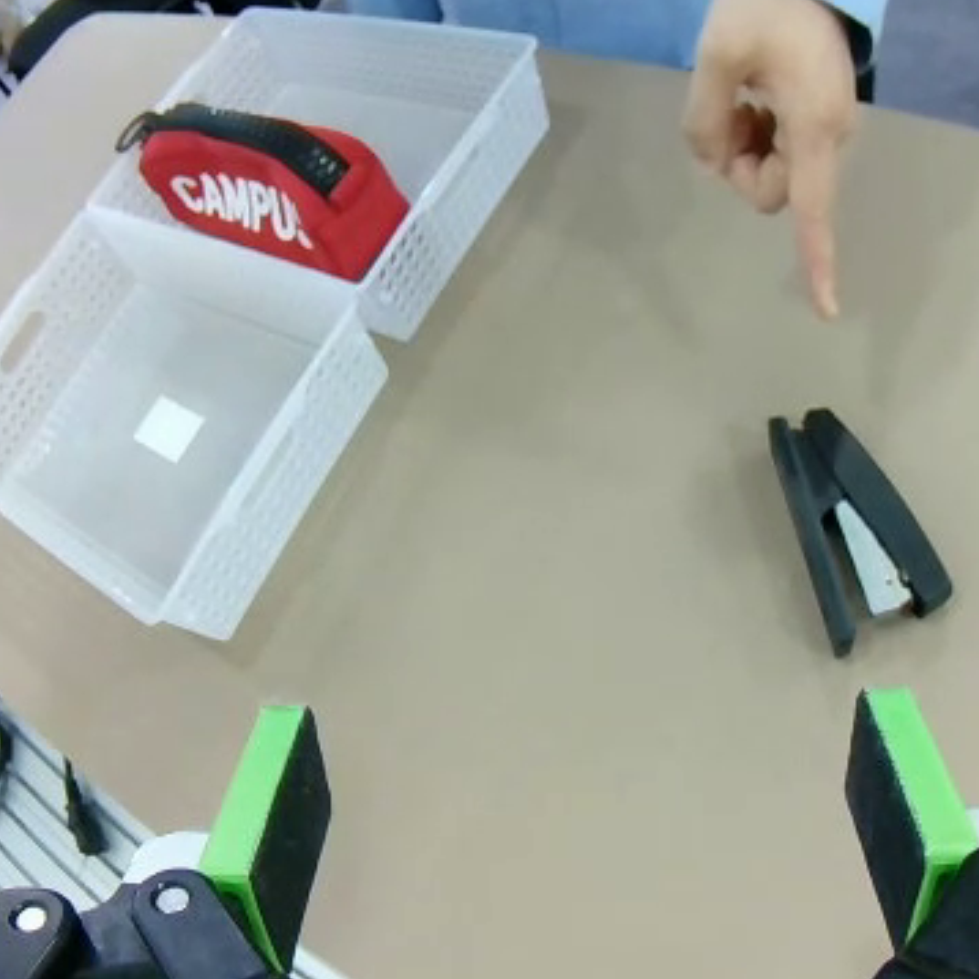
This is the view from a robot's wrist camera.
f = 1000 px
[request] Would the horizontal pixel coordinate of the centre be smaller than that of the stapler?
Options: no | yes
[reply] yes
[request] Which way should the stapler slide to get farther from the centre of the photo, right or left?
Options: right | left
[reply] right
